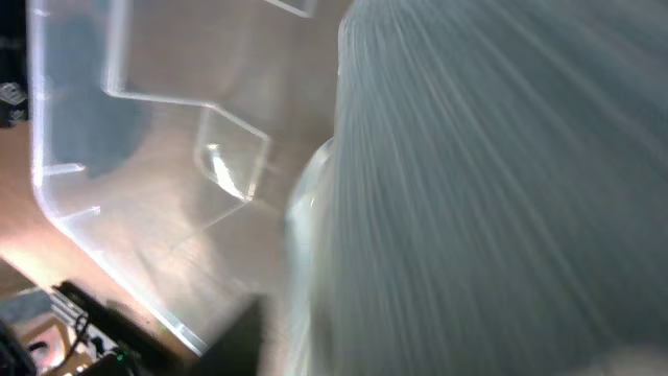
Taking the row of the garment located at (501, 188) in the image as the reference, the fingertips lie below it.
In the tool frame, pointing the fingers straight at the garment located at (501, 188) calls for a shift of 10.9 cm right and 2.0 cm down.
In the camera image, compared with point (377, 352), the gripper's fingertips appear higher.
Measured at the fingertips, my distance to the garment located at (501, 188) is 16.9 cm.
